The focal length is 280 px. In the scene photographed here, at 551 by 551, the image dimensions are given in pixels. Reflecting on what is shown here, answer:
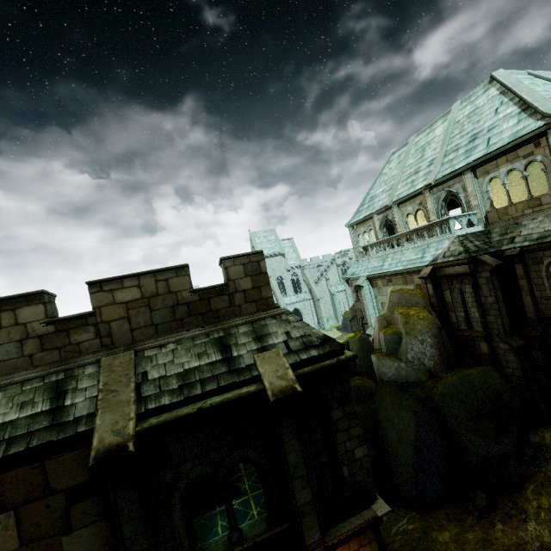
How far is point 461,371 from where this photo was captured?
14375mm

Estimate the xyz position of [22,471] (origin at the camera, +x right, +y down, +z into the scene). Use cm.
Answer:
(-520, 403, 567)

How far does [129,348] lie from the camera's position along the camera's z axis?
24.5 ft

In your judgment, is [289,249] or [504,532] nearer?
[504,532]

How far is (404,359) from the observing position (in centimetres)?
1534

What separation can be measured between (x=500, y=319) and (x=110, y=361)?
1768 cm

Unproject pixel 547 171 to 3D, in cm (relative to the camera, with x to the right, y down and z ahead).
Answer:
(1352, -515, 1367)

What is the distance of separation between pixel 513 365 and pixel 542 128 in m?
11.8

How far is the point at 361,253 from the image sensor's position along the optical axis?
1156 inches

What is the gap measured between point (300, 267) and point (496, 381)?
41.8 m

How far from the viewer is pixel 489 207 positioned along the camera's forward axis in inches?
651

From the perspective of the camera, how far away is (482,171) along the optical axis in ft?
54.2

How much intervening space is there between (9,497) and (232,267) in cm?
694

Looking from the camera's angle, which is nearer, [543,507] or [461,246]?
[543,507]

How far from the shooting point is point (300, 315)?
59.3 metres

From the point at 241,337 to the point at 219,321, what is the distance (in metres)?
0.87

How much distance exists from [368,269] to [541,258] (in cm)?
1122

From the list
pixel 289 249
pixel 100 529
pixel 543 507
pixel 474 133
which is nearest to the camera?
pixel 100 529

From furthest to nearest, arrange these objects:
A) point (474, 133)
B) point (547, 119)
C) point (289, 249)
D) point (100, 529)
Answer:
point (289, 249), point (474, 133), point (547, 119), point (100, 529)

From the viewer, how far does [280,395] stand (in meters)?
6.64

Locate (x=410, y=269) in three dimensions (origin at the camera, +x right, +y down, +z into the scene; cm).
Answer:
(911, -44, 1862)

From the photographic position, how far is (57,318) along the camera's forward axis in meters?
7.20
